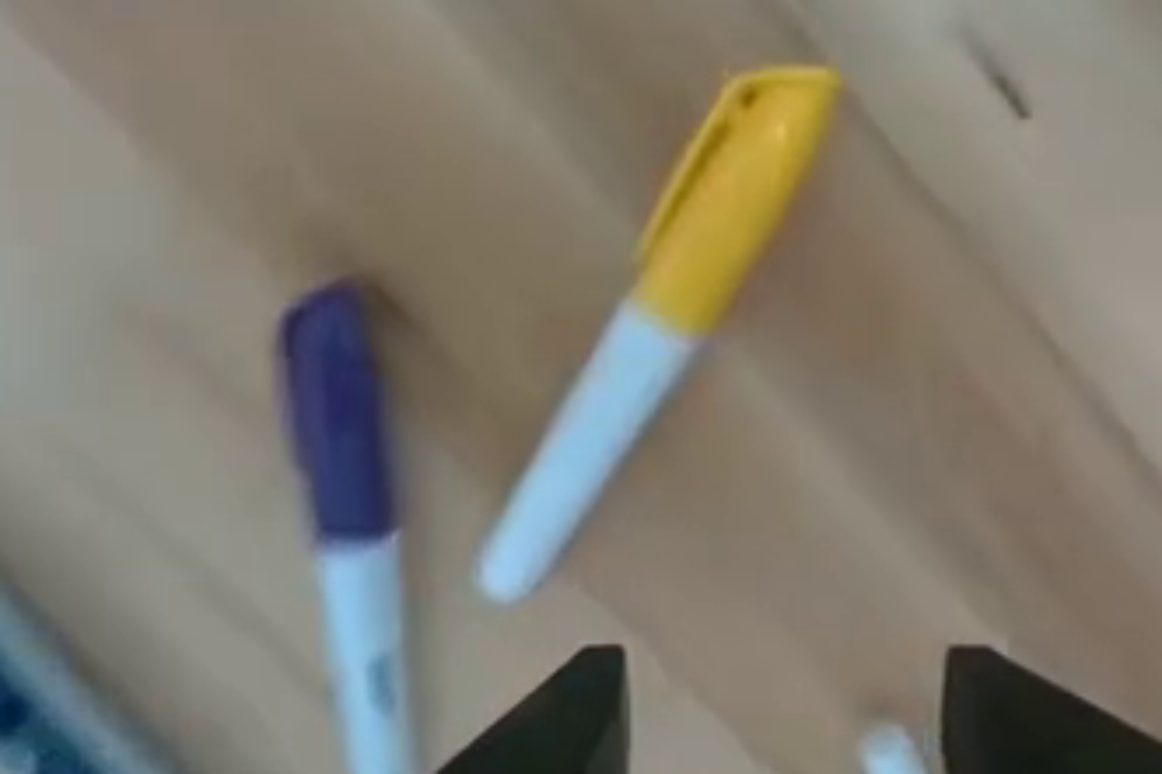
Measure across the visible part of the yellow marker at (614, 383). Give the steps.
True size ≈ 8.9 cm
Edges: (488, 595), (807, 63)
Size in the image = √((807 − 488)² + (595 − 63)²) = 620 px
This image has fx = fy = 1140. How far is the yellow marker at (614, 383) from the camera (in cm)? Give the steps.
Depth = focal length × true size ÷ size in the image = 1140 × 8.9 ÷ 620 = 16.4 cm
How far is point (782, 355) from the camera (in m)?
0.165
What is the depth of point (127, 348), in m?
0.167
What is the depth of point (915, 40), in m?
0.150
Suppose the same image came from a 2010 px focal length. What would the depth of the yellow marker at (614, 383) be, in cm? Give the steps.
Depth = focal length × true size ÷ size in the image = 2010 × 8.9 ÷ 620 = 28.9 cm
